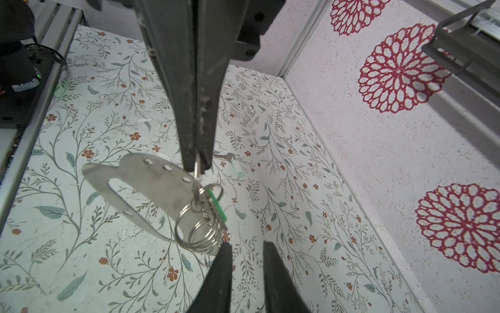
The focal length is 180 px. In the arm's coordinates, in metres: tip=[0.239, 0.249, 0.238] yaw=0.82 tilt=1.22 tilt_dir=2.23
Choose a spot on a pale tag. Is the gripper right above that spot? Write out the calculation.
Pale tag: pixel (235, 165)
Spot straight below the gripper: (183, 291)
Error right in the image ~ 0.066 m
Error up in the image ~ 0.224 m
Image right, in the arm's axes = (cos(yaw), sin(yaw)) = (cos(0.82), sin(0.82)) = (0.682, 0.731)
Image up, in the arm's axes = (-sin(yaw), cos(yaw)) = (-0.731, 0.682)
Move = error right * image right + error up * image up = 0.066 * (0.682, 0.731) + 0.224 * (-0.731, 0.682) = (-0.119, 0.201) m
Target = tip + move = (0.239, 0.249) + (-0.119, 0.201) = (0.120, 0.450) m
Distance to move = sqrt((-0.119)**2 + 0.201**2) = 0.234 m
Lined up (within 0.02 m)? 0.234 >= 0.02, so no
